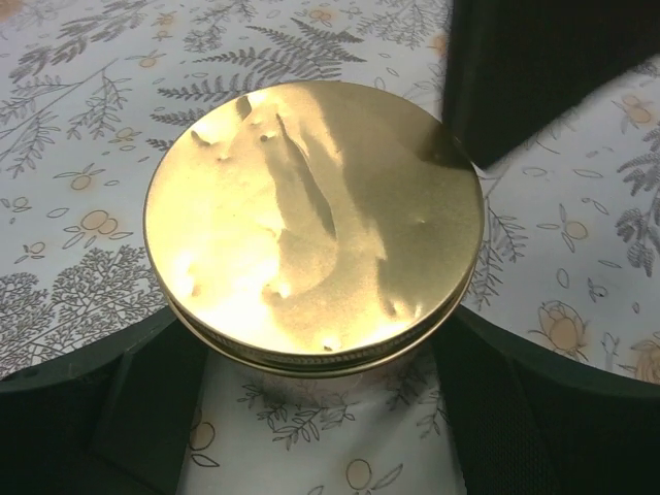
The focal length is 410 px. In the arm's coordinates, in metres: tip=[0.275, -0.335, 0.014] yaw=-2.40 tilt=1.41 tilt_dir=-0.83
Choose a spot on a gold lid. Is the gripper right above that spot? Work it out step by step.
Gold lid: pixel (315, 208)
Spot straight below the gripper: (318, 300)
Gap right in the picture ≈ 0.000 m
Gap up in the picture ≈ -0.005 m, after correcting for the viewing angle (in raw pixels, the point is above the landing spot)
Picture right, in the arm's axes = (cos(yaw), sin(yaw)) = (cos(-2.40), sin(-2.40)) = (-0.737, -0.675)
Picture up, in the arm's axes = (-sin(yaw), cos(yaw)) = (0.675, -0.737)
Move = gap right · picture right + gap up · picture up = 0.000 · (-0.737, -0.675) + (-0.005) · (0.675, -0.737) = (-0.003, 0.004) m
New position = tip + move = (0.275, -0.335) + (-0.003, 0.004) = (0.272, -0.331) m
Length of the move = √((-0.003)² + 0.004²) = 0.005 m
Lined up (within 0.02 m)? 0.005 < 0.02, so yes
